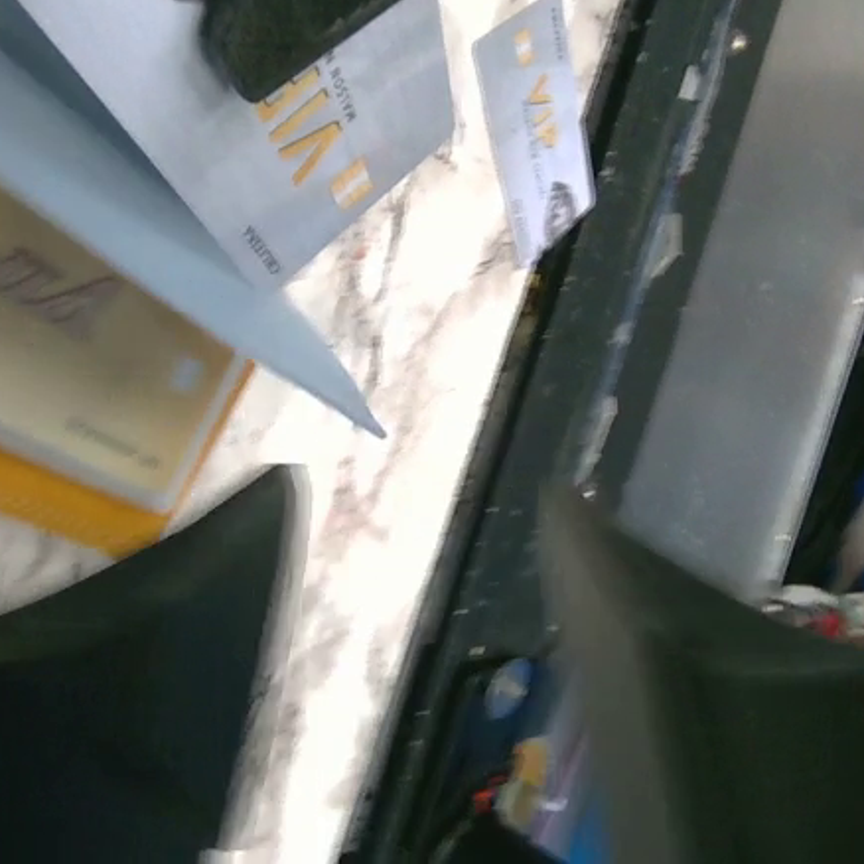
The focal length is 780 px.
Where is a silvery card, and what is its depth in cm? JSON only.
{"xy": [519, 56], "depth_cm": 26.4}
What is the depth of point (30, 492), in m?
0.161
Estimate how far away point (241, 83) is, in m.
0.102
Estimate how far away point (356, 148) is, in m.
0.144
